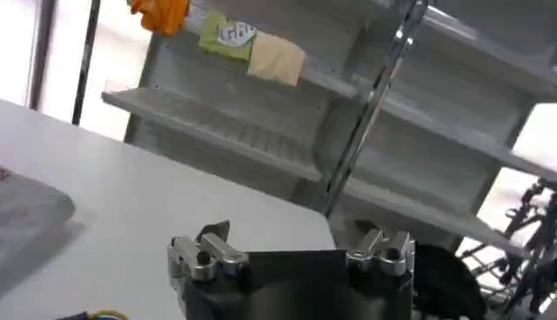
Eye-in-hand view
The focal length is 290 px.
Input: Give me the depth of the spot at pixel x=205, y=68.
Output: About 140 cm.
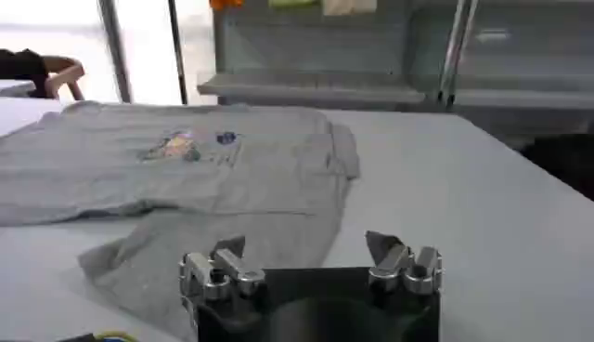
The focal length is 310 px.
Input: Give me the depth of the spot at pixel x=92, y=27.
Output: About 173 cm.
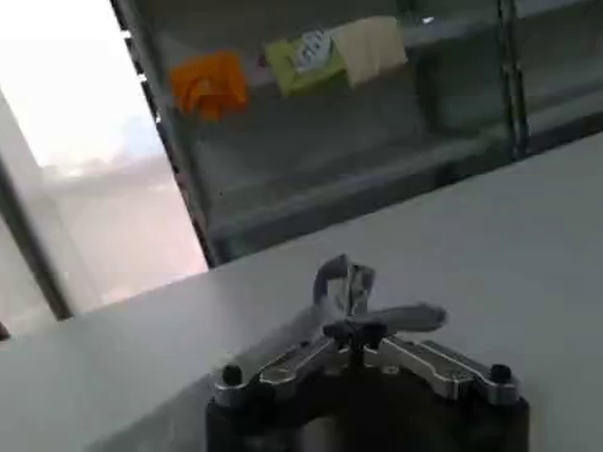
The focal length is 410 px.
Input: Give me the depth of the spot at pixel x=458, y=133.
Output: About 140 cm.
